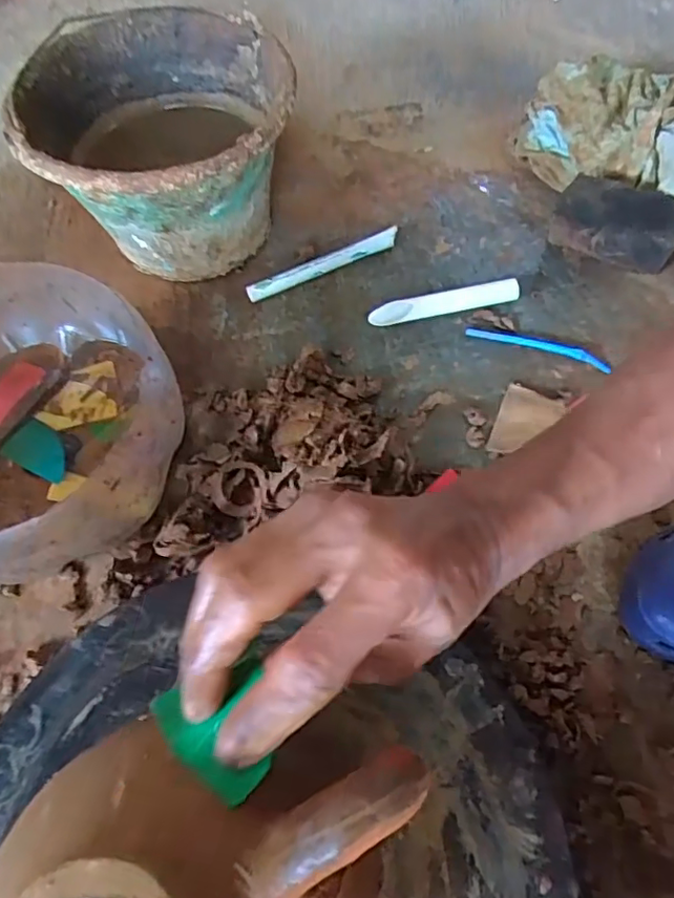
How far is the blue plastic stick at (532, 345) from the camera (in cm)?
57.6
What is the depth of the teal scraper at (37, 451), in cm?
52.3
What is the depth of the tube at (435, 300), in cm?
60.6
